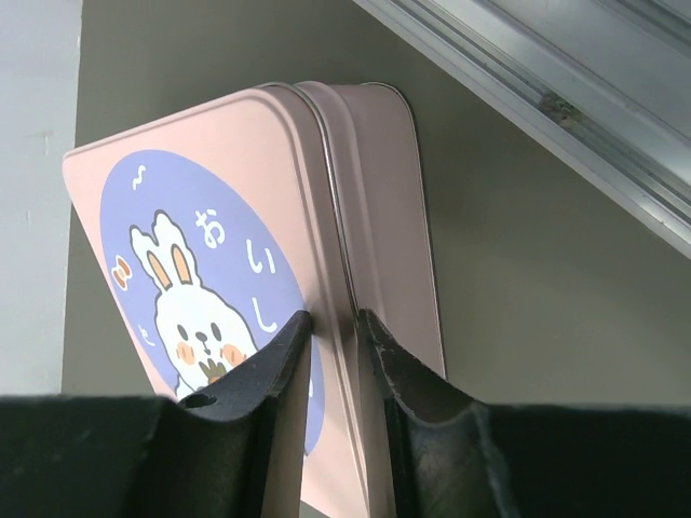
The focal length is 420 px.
Judging by eye, pixel (21, 55) is 28.8 centimetres from the camera.
The distance between the camera and the lid at (193, 216) comes out to 16.5 centimetres.
Pixel (66, 69) lies at roughly 31.4 centimetres from the camera.
When pixel (532, 161) and pixel (107, 275) are compared by distance to the camera, the closer is pixel (532, 161).
